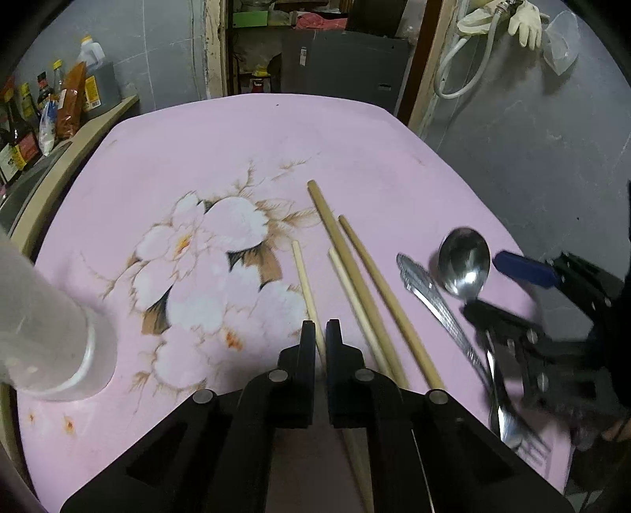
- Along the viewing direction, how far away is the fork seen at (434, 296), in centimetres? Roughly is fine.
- 14 centimetres
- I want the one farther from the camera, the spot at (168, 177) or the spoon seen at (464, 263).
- the spot at (168, 177)
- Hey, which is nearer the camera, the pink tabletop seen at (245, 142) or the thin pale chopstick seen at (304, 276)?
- the thin pale chopstick
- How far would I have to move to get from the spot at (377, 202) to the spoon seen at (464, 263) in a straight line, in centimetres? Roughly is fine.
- 9 centimetres
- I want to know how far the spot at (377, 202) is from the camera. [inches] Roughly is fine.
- 7 inches
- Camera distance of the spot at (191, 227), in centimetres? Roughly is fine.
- 15 centimetres
